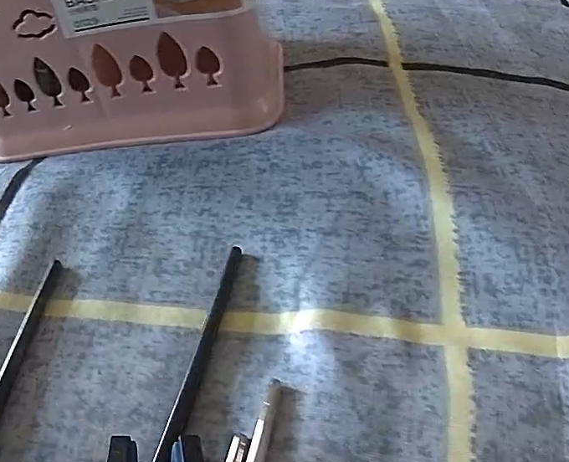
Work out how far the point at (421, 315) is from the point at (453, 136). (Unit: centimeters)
9.0 cm
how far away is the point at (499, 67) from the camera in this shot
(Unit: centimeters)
24.4 cm
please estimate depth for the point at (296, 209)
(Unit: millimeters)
176 mm
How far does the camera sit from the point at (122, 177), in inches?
7.7 in
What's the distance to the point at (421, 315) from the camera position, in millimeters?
143 mm
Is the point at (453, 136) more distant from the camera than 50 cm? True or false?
false
